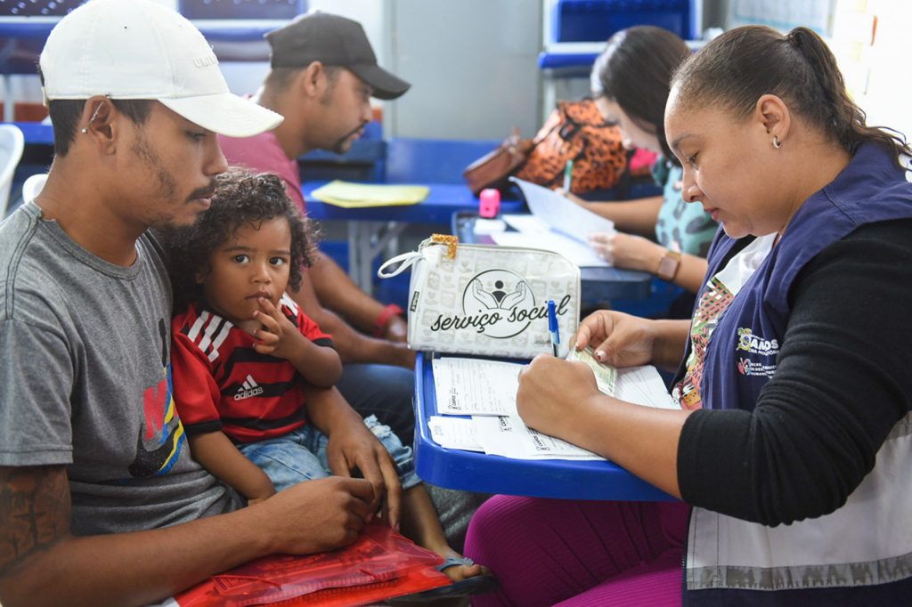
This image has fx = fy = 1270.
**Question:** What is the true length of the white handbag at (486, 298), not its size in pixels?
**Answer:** 0.25 m

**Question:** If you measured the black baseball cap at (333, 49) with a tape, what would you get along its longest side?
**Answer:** 0.27 m

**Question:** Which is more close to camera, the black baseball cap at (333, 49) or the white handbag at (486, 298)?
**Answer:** The white handbag

